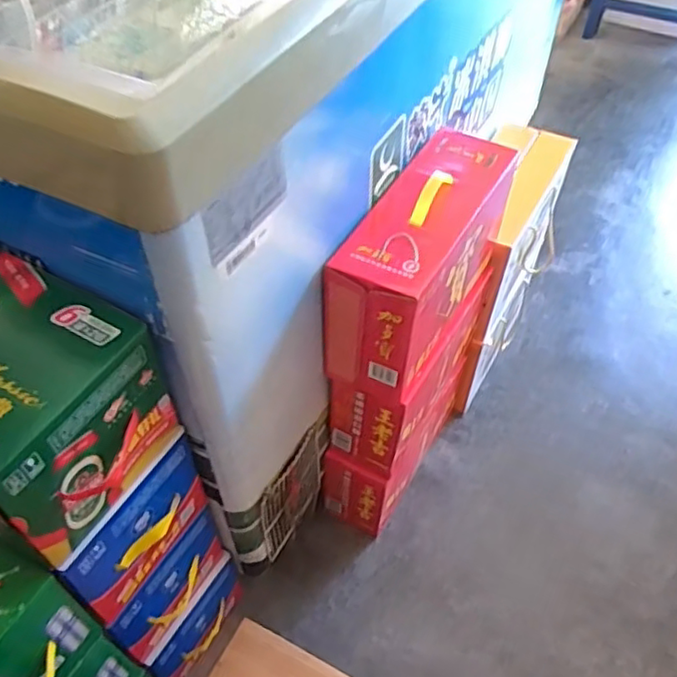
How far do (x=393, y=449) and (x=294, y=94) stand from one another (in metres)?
0.558

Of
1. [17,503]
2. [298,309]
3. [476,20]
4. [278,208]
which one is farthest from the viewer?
[476,20]

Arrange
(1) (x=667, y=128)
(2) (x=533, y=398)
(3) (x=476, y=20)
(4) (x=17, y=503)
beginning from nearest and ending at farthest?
(4) (x=17, y=503), (3) (x=476, y=20), (2) (x=533, y=398), (1) (x=667, y=128)

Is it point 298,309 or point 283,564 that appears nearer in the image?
point 298,309

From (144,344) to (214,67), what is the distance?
24.4 centimetres

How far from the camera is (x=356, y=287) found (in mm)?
799

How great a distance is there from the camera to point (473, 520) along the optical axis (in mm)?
1245

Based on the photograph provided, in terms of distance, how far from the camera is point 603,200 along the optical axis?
6.280 ft

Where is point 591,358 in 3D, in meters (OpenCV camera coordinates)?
(0.570, 0.056, 1.508)

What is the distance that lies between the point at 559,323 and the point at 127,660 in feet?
3.994

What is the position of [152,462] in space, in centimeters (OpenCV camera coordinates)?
(-20.9, 14.0, 70.2)

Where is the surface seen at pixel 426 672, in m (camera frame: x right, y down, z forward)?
(0.151, 0.574, 1.050)

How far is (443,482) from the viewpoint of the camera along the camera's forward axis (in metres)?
1.302

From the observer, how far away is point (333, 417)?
1034mm

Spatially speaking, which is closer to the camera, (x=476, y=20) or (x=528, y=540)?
(x=476, y=20)

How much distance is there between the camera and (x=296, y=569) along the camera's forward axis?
3.815 feet

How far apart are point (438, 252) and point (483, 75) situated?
0.451 meters

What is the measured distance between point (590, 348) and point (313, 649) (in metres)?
0.930

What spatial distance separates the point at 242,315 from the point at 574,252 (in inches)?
52.14

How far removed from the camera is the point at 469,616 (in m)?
1.109

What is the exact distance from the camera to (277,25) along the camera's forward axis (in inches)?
23.62

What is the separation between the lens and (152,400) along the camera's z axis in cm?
65.8

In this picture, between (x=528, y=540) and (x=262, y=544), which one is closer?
(x=262, y=544)
